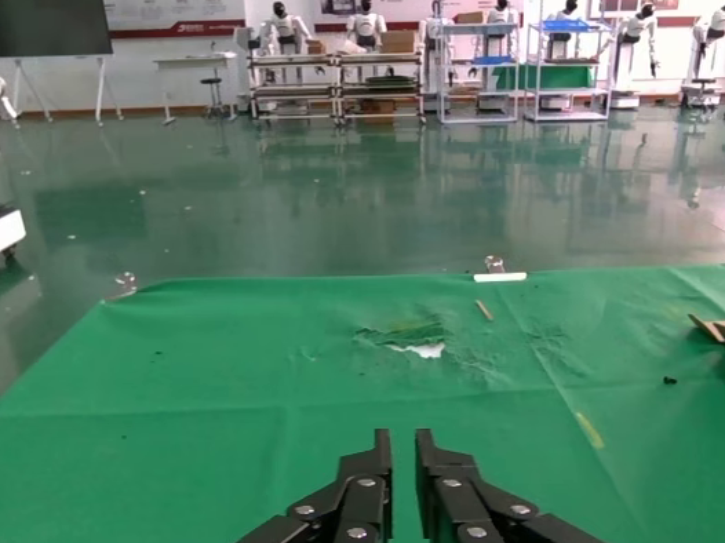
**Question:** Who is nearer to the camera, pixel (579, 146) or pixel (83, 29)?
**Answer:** pixel (579, 146)

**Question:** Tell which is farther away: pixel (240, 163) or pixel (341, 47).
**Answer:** pixel (341, 47)

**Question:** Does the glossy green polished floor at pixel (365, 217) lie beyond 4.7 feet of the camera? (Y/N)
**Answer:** Y.

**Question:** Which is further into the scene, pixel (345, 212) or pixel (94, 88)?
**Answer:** pixel (94, 88)

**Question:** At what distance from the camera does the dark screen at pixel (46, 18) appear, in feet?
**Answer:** 16.7

